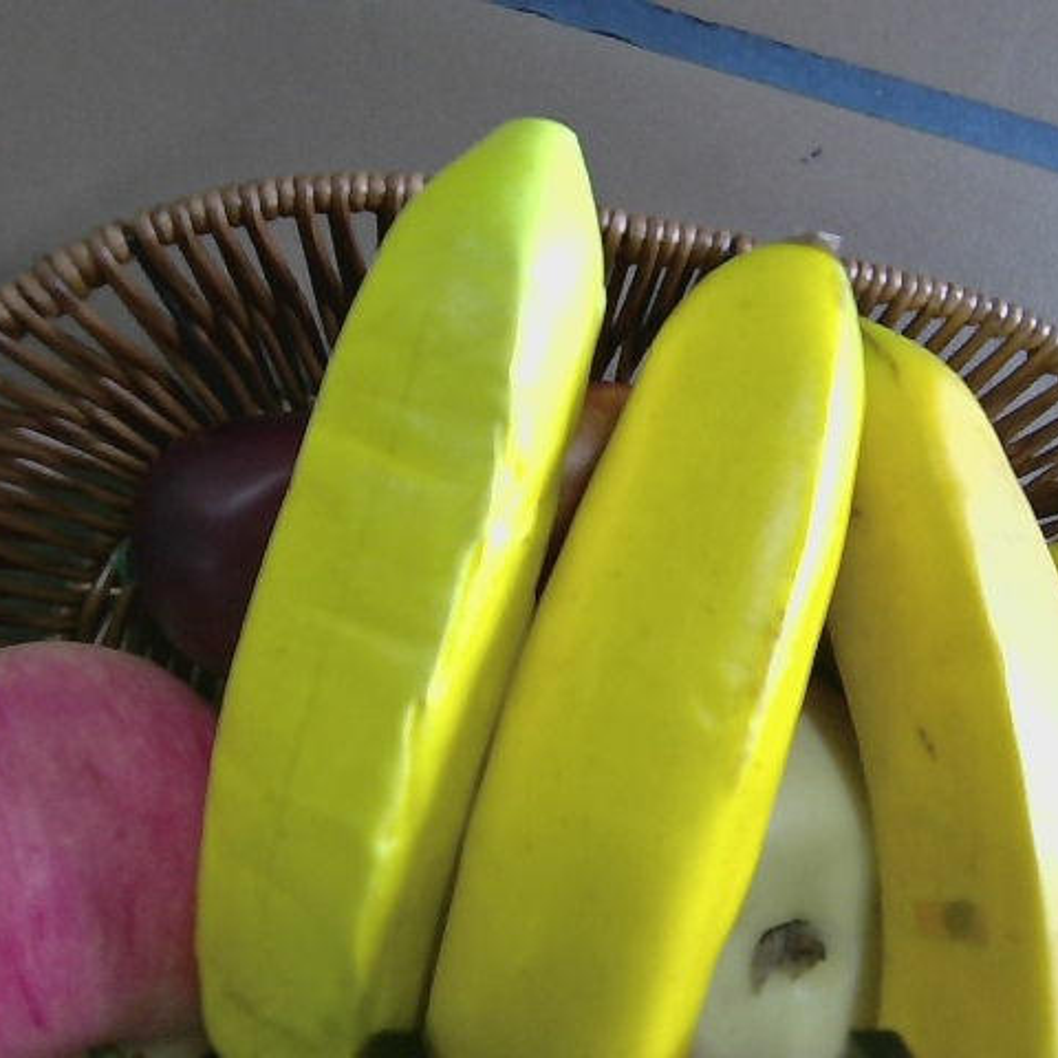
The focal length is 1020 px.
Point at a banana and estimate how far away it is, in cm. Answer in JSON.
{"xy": [611, 849], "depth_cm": 13.3}
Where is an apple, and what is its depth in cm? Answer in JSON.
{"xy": [23, 783], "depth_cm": 15.4}
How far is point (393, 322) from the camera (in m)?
0.14
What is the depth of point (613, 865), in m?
0.13
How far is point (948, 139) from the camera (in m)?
0.24
